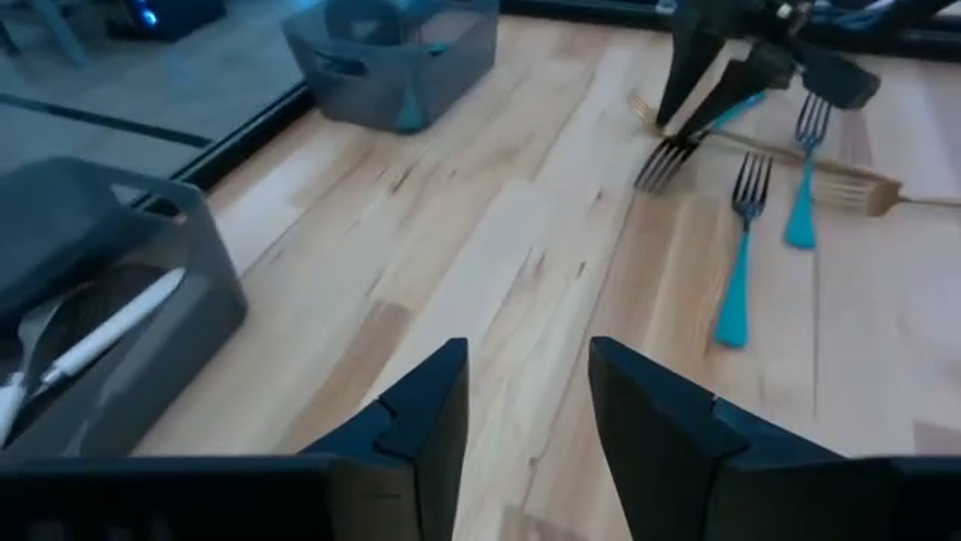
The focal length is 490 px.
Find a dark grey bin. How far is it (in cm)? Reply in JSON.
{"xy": [392, 59], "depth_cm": 38.8}
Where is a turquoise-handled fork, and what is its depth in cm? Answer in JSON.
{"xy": [805, 239], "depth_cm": 32.3}
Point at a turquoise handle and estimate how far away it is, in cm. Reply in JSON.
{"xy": [732, 316], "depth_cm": 28.4}
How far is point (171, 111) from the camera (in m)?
2.193
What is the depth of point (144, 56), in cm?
262.2
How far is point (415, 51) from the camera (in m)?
0.389
